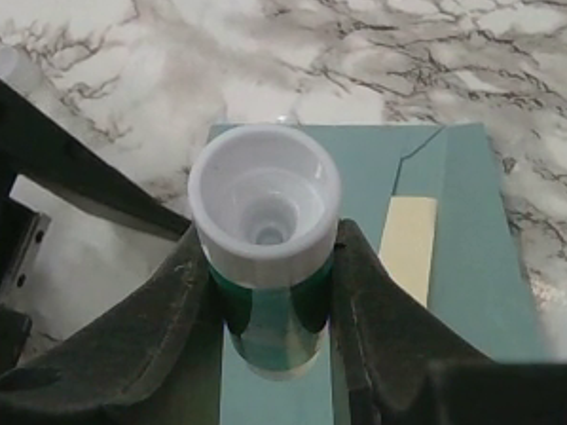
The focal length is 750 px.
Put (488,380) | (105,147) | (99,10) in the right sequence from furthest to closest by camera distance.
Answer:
(99,10), (105,147), (488,380)

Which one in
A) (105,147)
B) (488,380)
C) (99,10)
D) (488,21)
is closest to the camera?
(488,380)

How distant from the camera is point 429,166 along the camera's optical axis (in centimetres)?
29.7

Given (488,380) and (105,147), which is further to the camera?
(105,147)

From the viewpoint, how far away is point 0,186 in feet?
0.924

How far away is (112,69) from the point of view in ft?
1.245

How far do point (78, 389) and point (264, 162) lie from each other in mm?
44

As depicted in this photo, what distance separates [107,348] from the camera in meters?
0.088

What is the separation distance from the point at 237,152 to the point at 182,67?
0.267 meters

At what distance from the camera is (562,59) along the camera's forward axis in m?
0.286

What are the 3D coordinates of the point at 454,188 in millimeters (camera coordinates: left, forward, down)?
(-67, 291, -10)

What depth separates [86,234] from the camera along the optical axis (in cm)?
35.7

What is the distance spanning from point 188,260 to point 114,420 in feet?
0.187

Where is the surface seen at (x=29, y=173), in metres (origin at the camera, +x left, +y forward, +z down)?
(0.094, 0.278, -0.015)

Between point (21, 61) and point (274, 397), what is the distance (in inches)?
8.63

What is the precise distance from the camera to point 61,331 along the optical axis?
0.347 metres

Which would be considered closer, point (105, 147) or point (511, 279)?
point (511, 279)

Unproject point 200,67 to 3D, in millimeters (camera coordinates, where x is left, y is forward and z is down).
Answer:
(40, 357, -70)

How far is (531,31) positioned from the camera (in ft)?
0.967

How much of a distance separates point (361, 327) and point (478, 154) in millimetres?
211

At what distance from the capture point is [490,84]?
29.6 centimetres

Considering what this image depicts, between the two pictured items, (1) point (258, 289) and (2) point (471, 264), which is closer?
(1) point (258, 289)

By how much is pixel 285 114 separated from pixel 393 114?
0.164 feet
